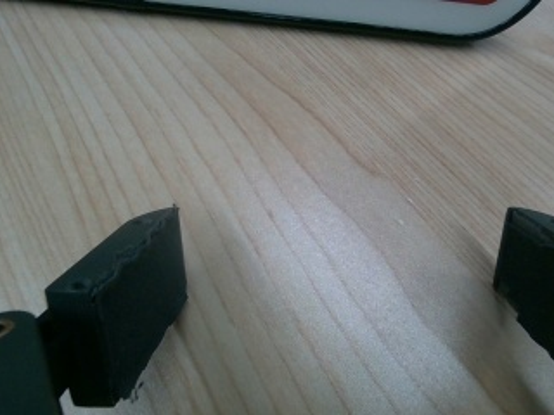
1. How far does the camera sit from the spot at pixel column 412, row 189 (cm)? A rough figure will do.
It's 11 cm away.
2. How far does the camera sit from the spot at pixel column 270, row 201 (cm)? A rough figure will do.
It's 11 cm away.
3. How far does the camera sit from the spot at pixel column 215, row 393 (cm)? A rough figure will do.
It's 9 cm away.
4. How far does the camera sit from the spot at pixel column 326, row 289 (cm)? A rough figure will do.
It's 10 cm away.
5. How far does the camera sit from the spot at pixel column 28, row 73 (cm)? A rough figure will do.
It's 15 cm away.
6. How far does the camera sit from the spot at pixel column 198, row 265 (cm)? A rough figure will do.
It's 11 cm away.
